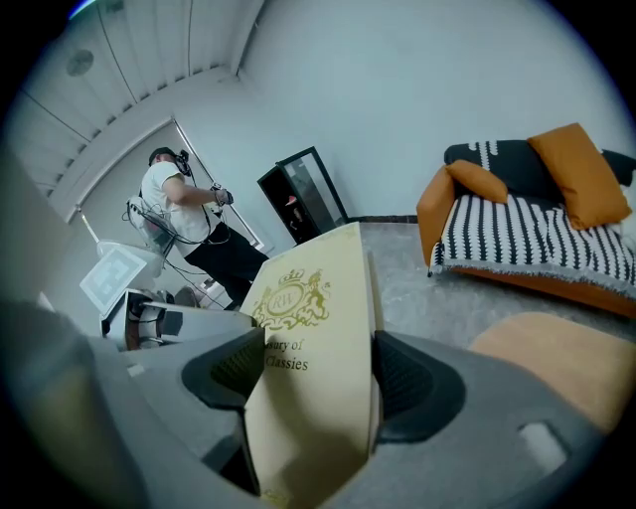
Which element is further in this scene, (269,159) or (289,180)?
(269,159)

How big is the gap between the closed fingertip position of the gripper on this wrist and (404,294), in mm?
923

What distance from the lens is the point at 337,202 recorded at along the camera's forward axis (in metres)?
1.396

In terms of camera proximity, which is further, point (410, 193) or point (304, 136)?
point (304, 136)

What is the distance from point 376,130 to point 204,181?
1.946m

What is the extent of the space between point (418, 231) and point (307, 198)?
1.048 m

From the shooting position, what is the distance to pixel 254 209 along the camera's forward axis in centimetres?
183.5

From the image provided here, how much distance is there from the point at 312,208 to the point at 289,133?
1.127m

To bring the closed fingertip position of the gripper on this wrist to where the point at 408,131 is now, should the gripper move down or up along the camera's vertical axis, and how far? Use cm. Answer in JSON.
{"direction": "up", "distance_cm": 93.6}

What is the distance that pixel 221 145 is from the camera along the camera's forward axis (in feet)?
4.660

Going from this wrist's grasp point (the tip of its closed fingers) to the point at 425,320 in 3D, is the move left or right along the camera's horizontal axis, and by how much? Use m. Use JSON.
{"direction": "right", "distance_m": 0.566}

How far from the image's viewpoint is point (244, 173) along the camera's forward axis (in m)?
1.658

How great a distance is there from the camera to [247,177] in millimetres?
1689

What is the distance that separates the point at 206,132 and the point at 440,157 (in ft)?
7.958

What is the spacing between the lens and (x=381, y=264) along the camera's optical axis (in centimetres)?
113.4

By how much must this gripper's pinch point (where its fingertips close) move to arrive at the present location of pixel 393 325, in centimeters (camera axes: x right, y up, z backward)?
(41.6, -32.7, -62.4)

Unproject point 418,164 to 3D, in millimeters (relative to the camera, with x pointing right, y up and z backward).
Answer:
(762, 693, -910)

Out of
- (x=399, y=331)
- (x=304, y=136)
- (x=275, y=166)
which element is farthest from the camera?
(x=304, y=136)

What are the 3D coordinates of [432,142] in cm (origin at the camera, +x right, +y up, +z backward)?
(77.4, 76.6, -72.4)

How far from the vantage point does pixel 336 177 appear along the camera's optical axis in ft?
5.272

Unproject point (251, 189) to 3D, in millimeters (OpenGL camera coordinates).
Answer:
(-850, 858, -1754)

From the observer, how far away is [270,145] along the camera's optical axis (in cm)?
169.8

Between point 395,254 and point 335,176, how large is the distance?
1.107 m

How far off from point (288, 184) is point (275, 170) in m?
0.169

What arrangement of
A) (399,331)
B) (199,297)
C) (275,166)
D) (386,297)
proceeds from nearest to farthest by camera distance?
(399,331), (386,297), (275,166), (199,297)

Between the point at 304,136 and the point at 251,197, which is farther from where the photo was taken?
the point at 251,197

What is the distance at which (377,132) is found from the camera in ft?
3.147
